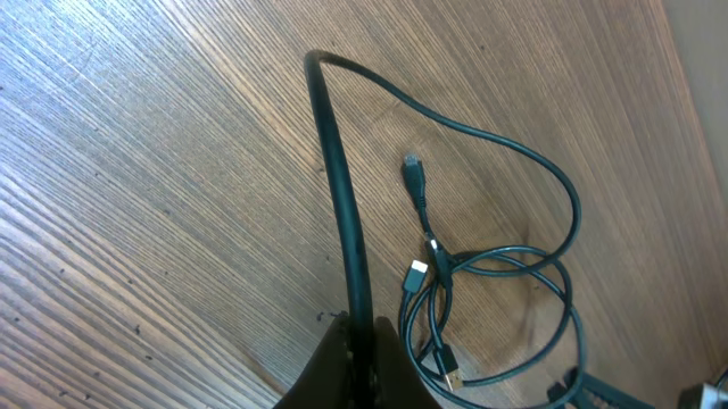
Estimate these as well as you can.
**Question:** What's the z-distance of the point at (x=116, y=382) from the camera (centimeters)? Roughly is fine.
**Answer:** 24cm

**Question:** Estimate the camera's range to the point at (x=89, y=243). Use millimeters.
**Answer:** 220mm

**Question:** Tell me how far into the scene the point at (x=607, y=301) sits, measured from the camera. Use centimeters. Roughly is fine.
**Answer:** 42cm

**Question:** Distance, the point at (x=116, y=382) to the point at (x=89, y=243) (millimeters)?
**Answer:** 95mm

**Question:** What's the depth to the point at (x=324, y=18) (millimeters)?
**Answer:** 248mm

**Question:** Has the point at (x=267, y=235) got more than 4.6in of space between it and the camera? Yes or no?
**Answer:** Yes

